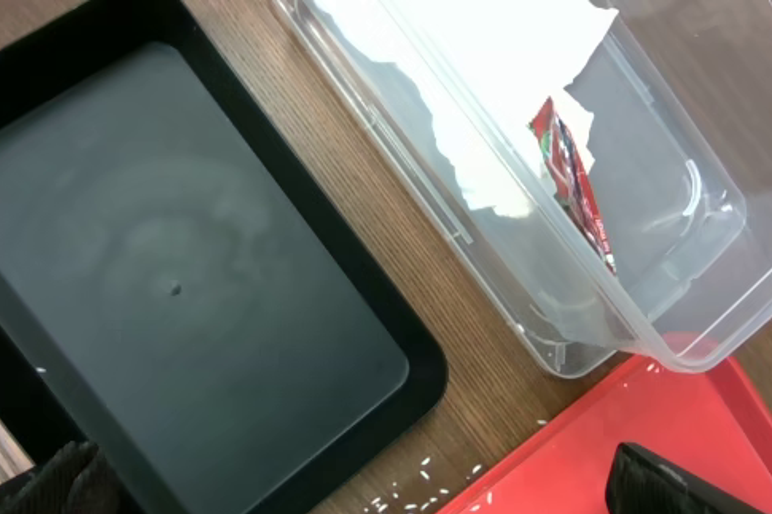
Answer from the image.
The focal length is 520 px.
Operator: To blur out the part of the black tray at pixel <31, 237> for privacy, which half of the image should I blur, left or right?
Robot: Left
Operator: On a centred gripper, which side is a bumper pad against the black tray at pixel <31, 237> least needed, left or right?
Robot: Right
